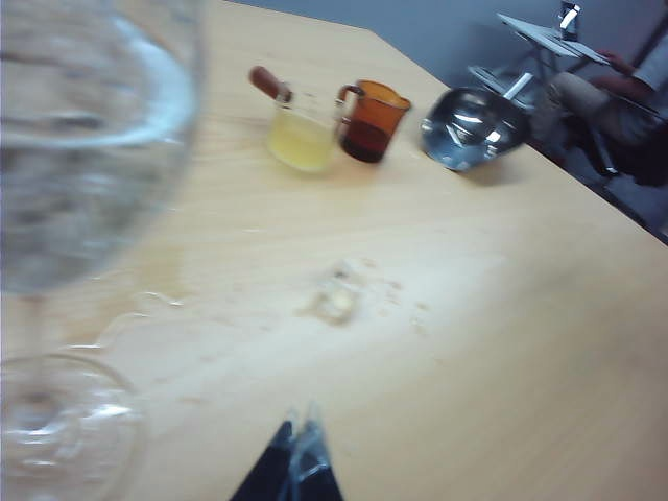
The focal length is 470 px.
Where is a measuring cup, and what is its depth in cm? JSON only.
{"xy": [381, 109], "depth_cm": 44.3}
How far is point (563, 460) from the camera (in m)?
0.28
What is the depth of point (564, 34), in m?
2.97
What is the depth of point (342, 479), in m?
0.22
